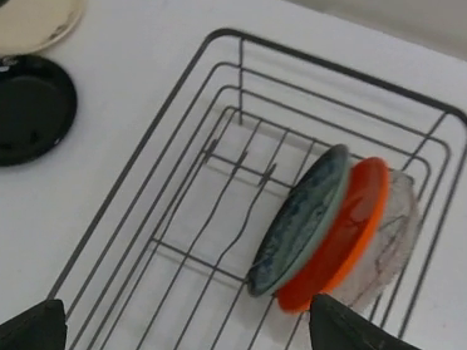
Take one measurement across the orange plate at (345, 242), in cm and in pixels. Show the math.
Actual span ≈ 13.4 cm
Edges: (296, 311), (385, 164)
Apparent span = √((385 - 296)² + (311 - 164)²) = 172 px
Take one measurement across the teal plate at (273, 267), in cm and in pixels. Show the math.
Actual span ≈ 14.2 cm
Edges: (260, 295), (346, 146)
Apparent span = √((346 - 260)² + (295 - 146)²) = 172 px
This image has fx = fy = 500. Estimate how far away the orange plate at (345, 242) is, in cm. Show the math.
Distance from the camera = focal length × actual span / apparent span = 500 × 13.4 / 172 = 39.0 cm
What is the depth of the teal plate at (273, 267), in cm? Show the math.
Distance from the camera = focal length × actual span / apparent span = 500 × 14.2 / 172 = 41.3 cm
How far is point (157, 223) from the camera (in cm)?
51.4
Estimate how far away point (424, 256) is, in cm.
48.7
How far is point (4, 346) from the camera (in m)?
0.104
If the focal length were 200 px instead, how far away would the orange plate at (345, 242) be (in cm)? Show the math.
Distance from the camera = focal length × actual span / apparent span = 200 × 13.4 / 172 = 15.6 cm
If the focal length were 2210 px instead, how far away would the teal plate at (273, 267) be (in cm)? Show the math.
Distance from the camera = focal length × actual span / apparent span = 2210 × 14.2 / 172 = 182.5 cm
